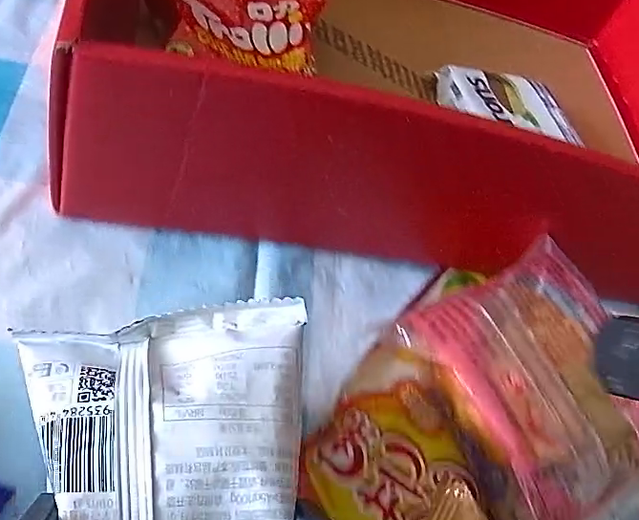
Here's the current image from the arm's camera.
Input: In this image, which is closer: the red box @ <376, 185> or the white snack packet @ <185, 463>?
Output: The white snack packet, I think.
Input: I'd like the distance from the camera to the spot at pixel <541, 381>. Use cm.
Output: Somewhere near 18.6 cm.
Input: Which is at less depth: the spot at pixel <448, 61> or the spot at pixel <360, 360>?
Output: It's the spot at pixel <360, 360>.
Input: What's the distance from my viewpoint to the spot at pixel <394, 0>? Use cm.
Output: Somewhere near 33.8 cm.
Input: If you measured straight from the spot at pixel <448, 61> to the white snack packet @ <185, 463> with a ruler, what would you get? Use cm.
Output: Approximately 24.9 cm.
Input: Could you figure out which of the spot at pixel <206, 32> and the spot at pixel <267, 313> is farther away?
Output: That would be the spot at pixel <206, 32>.
